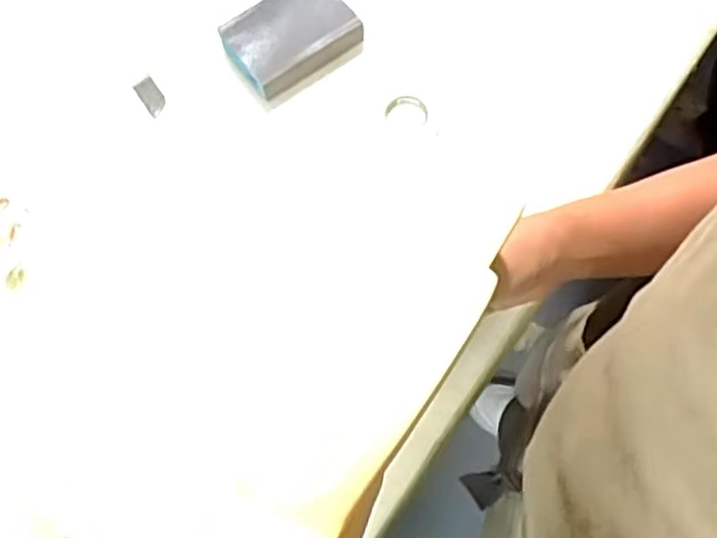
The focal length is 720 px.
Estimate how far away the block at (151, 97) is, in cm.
57.5
